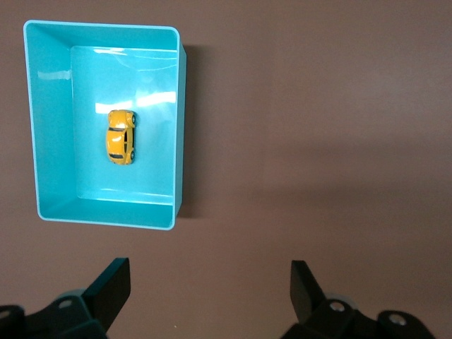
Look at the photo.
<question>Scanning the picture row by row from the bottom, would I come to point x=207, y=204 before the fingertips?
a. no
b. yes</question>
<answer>a.</answer>
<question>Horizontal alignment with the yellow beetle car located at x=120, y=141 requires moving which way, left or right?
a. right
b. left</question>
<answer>b.</answer>
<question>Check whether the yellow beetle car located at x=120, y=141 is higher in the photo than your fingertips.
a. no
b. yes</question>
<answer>b.</answer>
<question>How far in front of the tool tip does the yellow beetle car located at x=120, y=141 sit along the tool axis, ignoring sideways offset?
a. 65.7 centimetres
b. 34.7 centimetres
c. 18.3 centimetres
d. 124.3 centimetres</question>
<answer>b.</answer>
